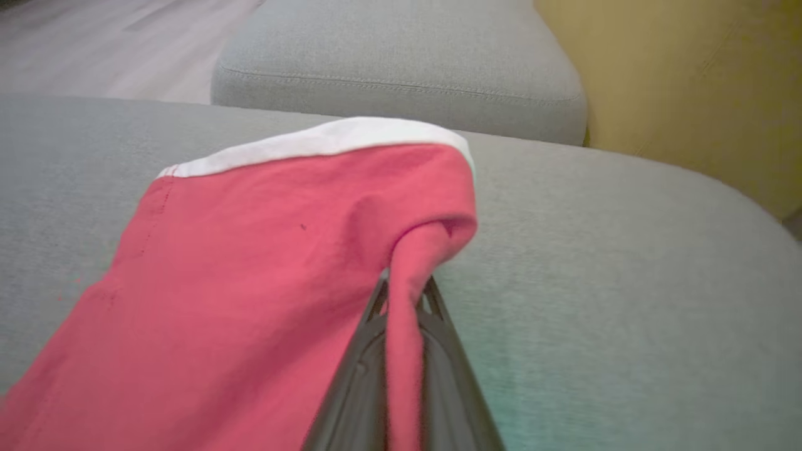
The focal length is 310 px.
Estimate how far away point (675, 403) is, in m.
0.142
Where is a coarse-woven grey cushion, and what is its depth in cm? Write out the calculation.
Pixel: (452, 63)
Edges: (233, 36), (577, 75)
Size in pixels = sqrt((577 - 233)^2 + (75 - 36)^2) = 346 px
Physical size: about 50.1 cm
Distance from the camera = focal length * physical size / size in pixels = 310 * 50.1 / 346 = 44.9 cm
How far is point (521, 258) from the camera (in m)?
0.183
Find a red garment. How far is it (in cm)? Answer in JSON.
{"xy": [257, 265], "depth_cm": 13.1}
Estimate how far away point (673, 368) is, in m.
0.152
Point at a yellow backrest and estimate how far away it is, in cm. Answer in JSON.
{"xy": [689, 63], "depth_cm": 31.9}
